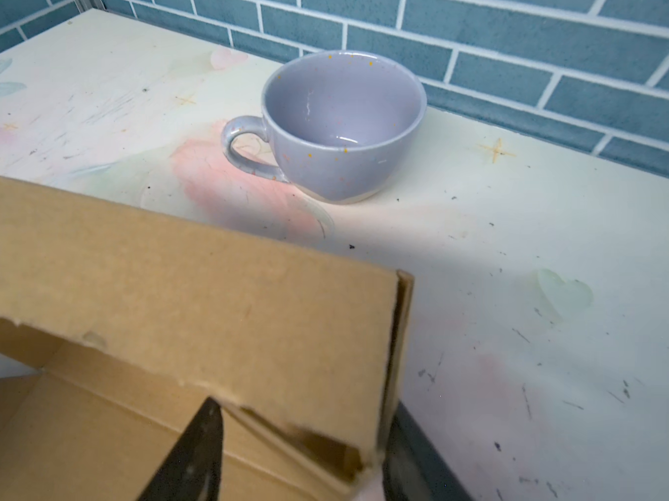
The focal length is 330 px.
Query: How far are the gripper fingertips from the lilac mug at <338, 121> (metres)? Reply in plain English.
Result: The gap from the gripper tips to the lilac mug at <338, 121> is around 0.258 metres.
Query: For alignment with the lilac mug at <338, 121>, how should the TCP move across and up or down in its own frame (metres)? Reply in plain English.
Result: The in-plane displacement from the gripper axis to the lilac mug at <338, 121> amounts to 0.044 metres right and 0.023 metres up.
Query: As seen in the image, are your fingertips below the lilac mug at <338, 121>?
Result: Yes.
